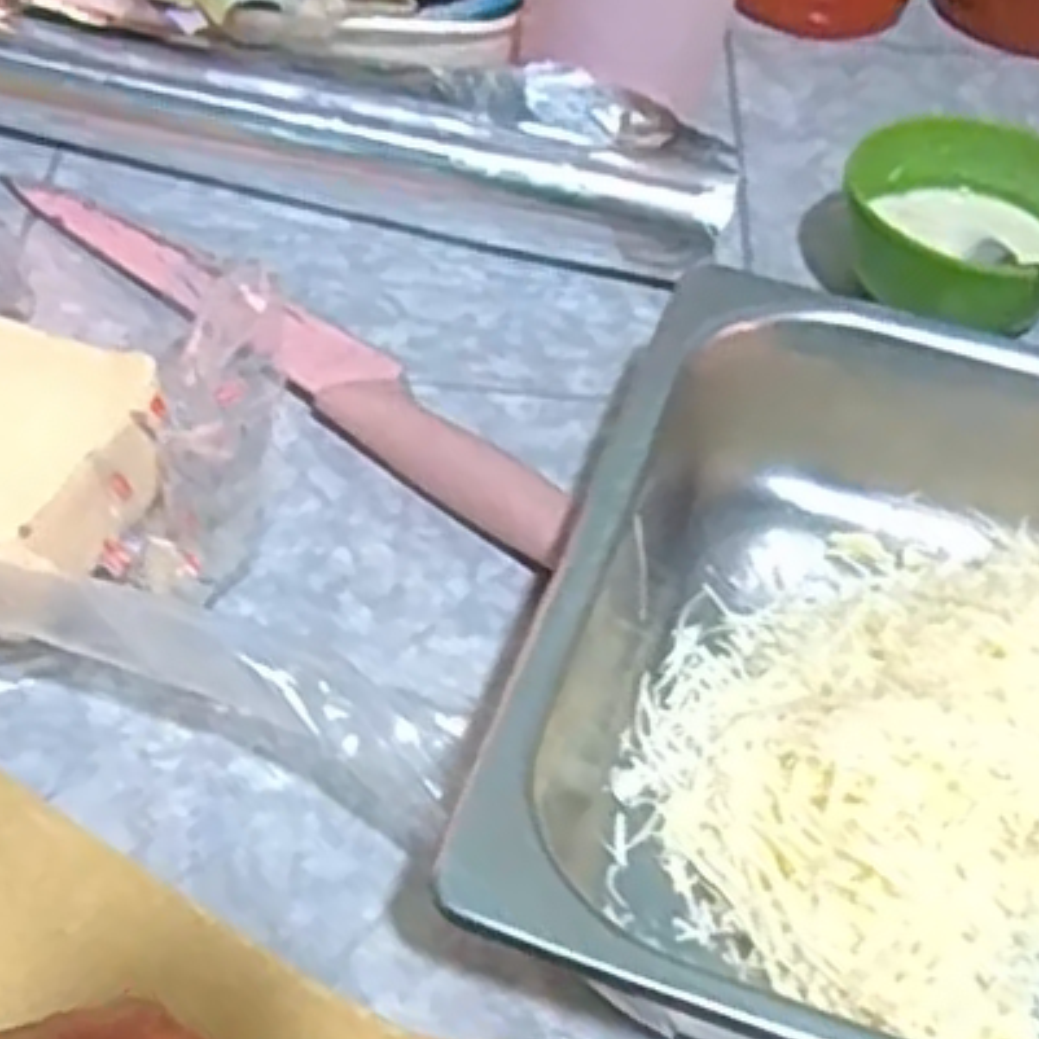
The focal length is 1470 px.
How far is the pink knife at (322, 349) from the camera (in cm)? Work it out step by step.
Edge pixels: (4, 176), (549, 568)
Physical size parallel to the image plane ≈ 23.3 cm
Size in pixels = √((549 − 4)² + (568 − 176)²) = 671 px
Distance = focal length × physical size / size in pixels = 1470 × 23.3 / 671 = 51.0 cm
